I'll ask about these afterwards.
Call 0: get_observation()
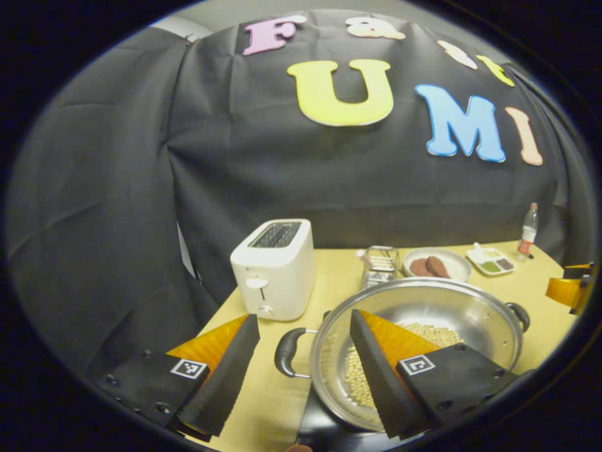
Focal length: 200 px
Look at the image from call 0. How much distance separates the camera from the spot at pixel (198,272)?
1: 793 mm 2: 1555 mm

1

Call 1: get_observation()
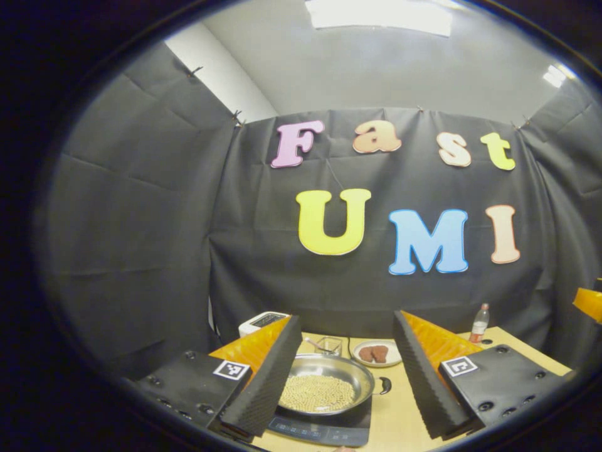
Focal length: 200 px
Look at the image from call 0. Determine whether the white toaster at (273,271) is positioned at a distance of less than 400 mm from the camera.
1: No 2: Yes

2

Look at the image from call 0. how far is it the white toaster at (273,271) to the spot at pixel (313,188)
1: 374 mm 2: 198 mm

1

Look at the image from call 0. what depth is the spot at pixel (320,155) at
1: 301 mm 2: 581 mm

2

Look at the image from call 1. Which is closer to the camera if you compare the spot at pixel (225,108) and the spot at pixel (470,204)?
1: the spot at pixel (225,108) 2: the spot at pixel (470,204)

2

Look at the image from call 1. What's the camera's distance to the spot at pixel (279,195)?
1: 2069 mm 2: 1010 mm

2

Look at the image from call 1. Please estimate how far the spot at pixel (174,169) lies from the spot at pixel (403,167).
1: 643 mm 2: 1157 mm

2

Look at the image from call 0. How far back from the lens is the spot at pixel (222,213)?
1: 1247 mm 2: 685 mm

2

